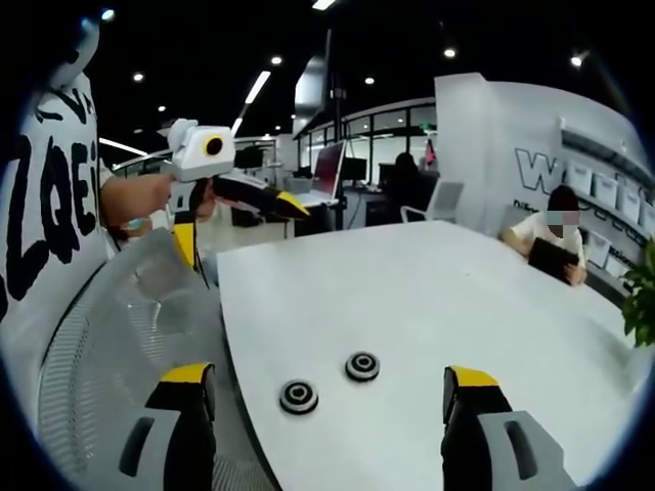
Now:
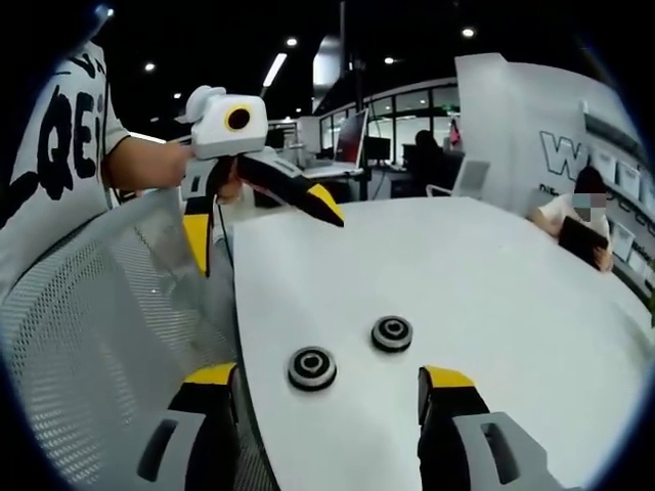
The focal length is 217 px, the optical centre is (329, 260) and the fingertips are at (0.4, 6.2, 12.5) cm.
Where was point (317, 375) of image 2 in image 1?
[303, 402]
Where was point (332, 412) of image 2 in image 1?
[318, 433]
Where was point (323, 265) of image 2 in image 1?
[303, 299]
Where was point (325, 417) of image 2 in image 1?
[314, 438]
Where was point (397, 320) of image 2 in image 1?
[366, 355]
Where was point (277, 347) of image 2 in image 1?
[269, 377]
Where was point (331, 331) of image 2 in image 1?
[310, 363]
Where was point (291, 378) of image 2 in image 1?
[282, 405]
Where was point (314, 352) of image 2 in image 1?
[300, 384]
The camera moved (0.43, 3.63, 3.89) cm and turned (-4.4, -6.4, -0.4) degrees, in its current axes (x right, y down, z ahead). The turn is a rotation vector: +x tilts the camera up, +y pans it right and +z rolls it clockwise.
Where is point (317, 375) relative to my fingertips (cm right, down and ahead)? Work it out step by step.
Same point in image 1: (303, 402)
Lens distortion: too large to triangulate
Depth by eye ≈ 16.2 cm
Right of the camera ≈ -1.1 cm
Down from the camera ≈ 9.6 cm
From the fingertips = (right, down, depth) - fingertips = (-1.1, 9.6, 16.2) - (0.4, 6.2, 12.5) = (-1.5, 3.4, 3.7) cm
Would closing now pinch that exact spot? no
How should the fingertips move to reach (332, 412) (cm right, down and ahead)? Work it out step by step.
Same point in image 1: (318, 433)
Lens distortion: too large to triangulate
Depth by eye ≈ 14.6 cm
Right of the camera ≈ 0.2 cm
Down from the camera ≈ 12.6 cm
From the fingertips = (right, down, depth) - fingertips = (0.2, 12.6, 14.6) - (0.4, 6.2, 12.5) = (-0.2, 6.4, 2.1) cm
Would closing now pinch that exact spot? no
